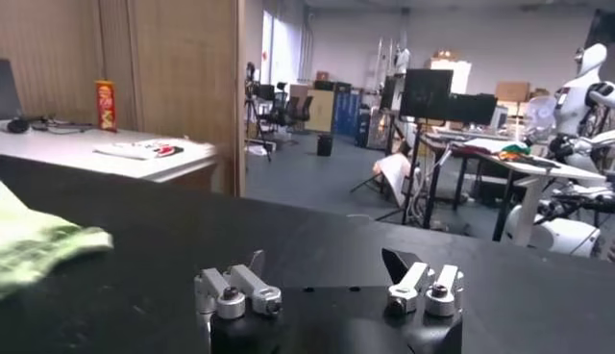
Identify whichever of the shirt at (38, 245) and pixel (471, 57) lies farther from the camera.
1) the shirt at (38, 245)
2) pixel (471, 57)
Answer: 2)
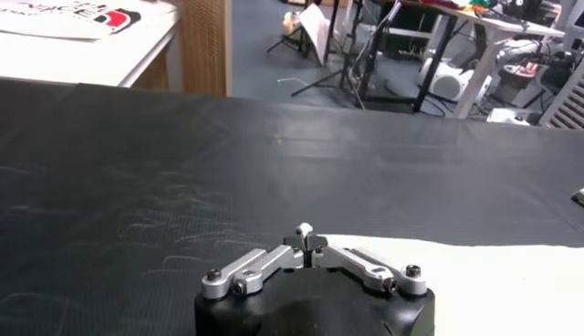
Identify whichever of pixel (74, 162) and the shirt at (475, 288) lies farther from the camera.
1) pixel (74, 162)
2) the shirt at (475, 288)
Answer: 1)
